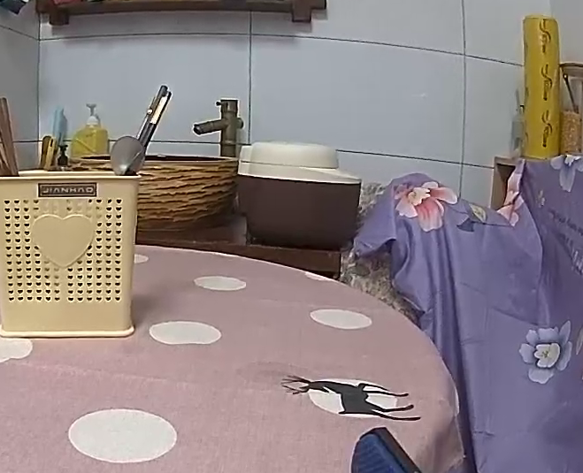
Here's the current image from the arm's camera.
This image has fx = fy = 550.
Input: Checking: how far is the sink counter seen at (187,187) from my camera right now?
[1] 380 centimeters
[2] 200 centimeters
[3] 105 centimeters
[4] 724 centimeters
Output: 3
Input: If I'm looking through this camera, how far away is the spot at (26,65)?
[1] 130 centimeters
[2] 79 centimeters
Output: 1
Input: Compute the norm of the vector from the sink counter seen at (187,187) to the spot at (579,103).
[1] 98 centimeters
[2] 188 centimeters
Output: 1
